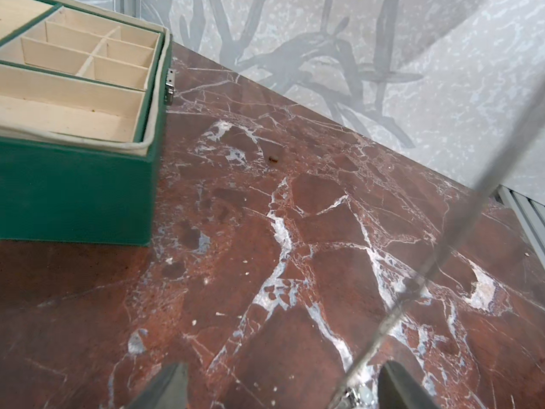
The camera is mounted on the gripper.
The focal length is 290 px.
**Which is nearer to us in this shot, point [45, 163] or point [438, 3]?**
Point [45, 163].

**How do point [371, 271] and point [363, 336] compare, which is closer to the camera?**
Point [363, 336].

**Depth reading at point [42, 221]? Round it.**
Roughly 15 cm.

**What distance separates point [316, 392] from the camera? Round it.**
Roughly 14 cm.

